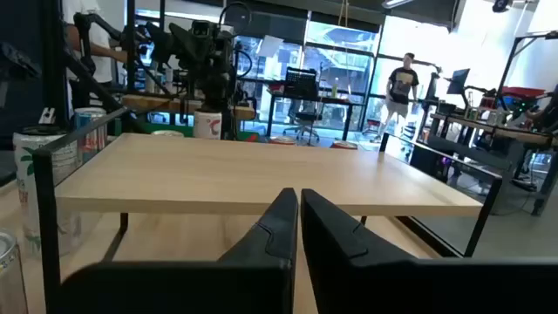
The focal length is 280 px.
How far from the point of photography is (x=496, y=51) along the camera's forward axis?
350.4 cm

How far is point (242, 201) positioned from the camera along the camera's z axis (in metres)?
0.232

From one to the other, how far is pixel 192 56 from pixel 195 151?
282mm

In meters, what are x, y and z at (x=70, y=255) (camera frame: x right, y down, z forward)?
(-0.253, 0.121, 0.343)

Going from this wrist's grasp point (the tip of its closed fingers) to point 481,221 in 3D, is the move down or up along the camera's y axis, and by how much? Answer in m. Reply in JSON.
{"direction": "down", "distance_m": 0.051}

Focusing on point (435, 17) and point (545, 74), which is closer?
point (545, 74)

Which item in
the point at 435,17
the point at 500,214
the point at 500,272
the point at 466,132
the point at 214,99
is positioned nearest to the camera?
the point at 500,272

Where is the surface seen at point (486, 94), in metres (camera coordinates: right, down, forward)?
(2.383, -0.703, 3.210)

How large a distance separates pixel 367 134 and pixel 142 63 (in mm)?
3682

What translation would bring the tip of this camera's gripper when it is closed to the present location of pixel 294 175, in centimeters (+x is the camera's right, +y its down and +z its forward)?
(0.7, 0.2, 19.6)

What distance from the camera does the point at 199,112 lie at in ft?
1.881

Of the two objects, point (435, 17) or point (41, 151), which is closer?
point (41, 151)

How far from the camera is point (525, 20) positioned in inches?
127.66

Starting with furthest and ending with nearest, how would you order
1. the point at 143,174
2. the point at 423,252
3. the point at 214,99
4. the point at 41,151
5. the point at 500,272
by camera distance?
the point at 214,99 > the point at 423,252 > the point at 143,174 > the point at 41,151 > the point at 500,272

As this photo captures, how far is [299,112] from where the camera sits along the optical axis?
4495 millimetres

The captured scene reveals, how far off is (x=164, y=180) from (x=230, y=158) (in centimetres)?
9.7

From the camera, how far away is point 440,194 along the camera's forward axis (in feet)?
1.026

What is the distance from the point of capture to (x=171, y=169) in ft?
0.893

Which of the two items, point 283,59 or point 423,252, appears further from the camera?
point 283,59

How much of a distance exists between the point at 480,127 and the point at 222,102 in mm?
3230

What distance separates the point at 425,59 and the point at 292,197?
5106 mm

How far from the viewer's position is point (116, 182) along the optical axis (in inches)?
9.04

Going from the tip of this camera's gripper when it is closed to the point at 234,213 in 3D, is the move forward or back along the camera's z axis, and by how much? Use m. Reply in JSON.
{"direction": "forward", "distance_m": 0.122}

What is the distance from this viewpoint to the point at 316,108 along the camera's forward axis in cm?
457.9

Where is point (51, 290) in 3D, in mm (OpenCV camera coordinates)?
(-176, 104, 219)

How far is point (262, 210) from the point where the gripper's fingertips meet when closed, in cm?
13.2

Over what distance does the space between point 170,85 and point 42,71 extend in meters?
1.597
